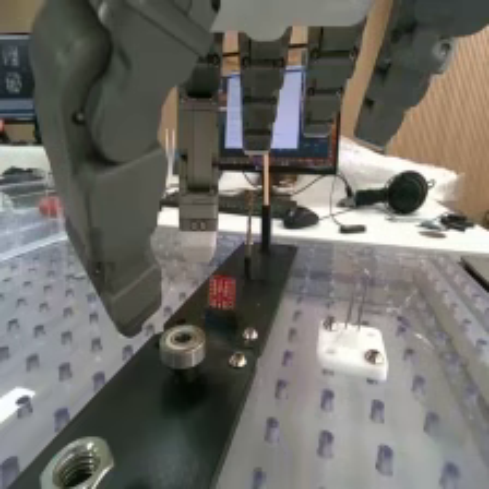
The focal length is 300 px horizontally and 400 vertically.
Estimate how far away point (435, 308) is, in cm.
23.7
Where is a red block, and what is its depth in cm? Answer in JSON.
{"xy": [223, 291], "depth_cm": 20.4}
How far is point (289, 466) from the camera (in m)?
0.120
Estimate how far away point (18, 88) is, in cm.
140.5
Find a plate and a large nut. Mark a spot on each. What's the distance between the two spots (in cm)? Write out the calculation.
Plate: pixel (208, 409), depth ≈ 13.5 cm
Large nut: pixel (79, 468), depth ≈ 9.5 cm
Difference across the image ≈ 3.6 cm
Depth difference = 13.5 - 9.5 = 4.0 cm
Straight-line distance = sqrt(difference across the image^2 + depth difference^2) = sqrt(3.6^2 + 4.0^2) = 5.4 cm
